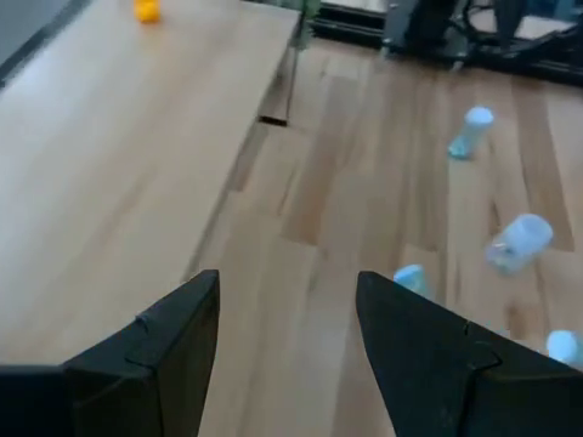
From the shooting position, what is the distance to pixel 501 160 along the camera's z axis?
1.654ft

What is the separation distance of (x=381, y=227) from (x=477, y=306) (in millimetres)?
117

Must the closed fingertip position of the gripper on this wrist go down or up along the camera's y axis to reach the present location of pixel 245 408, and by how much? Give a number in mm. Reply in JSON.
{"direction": "down", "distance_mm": 134}

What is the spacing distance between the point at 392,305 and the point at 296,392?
27.0cm

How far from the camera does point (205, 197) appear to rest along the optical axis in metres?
0.247

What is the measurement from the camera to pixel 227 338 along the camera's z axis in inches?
13.51

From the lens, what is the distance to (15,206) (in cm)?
22.8

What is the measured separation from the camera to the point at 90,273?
210 millimetres

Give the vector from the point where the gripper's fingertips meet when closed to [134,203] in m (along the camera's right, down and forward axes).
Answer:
(-0.100, -0.030, 0.129)

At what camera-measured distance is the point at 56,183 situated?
240mm

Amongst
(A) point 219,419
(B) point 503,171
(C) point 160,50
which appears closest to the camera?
(A) point 219,419

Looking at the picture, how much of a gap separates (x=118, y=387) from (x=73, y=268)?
198mm

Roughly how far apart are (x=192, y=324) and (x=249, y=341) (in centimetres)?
28.7

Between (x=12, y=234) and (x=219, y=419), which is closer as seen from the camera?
(x=12, y=234)

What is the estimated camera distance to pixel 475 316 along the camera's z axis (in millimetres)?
381

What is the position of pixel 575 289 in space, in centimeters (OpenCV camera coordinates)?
(28.0, 7.1, 40.9)

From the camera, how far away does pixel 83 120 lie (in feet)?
0.898

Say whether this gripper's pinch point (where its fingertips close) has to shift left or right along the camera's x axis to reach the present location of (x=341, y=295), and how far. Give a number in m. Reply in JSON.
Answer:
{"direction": "right", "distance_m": 0.046}

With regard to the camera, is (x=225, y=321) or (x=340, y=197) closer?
(x=225, y=321)

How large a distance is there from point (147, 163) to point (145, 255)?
71 millimetres

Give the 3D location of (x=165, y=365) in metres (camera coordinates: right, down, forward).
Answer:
(-0.019, 0.022, 0.058)

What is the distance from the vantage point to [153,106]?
0.290 m

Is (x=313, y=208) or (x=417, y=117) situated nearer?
(x=313, y=208)

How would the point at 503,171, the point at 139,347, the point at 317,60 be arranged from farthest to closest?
the point at 317,60, the point at 503,171, the point at 139,347

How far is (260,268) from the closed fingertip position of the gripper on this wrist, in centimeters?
27.8

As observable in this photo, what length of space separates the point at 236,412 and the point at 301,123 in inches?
13.61

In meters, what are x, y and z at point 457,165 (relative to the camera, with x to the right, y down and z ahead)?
(0.199, -0.064, 0.492)
